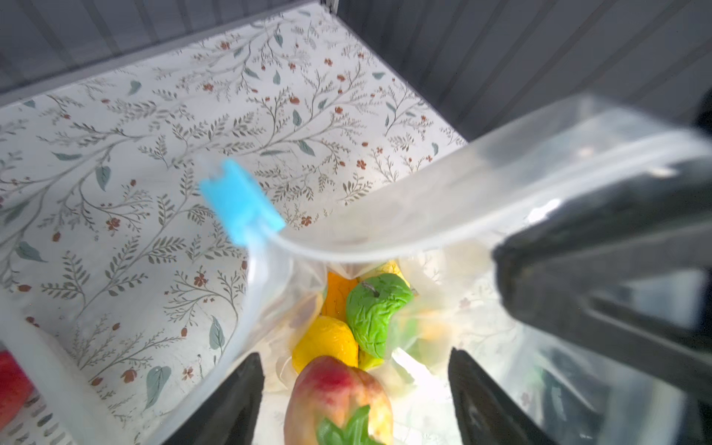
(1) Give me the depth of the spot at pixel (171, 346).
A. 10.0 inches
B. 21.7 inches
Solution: A.
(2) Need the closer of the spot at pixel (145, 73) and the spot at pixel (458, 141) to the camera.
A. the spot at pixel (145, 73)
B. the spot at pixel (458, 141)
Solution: A.
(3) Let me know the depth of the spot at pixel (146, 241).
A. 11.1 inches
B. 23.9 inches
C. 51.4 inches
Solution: A.
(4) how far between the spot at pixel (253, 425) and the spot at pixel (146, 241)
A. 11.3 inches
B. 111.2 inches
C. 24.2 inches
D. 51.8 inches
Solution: A.
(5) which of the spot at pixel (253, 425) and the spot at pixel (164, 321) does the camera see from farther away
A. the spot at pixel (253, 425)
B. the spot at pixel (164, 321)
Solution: B.
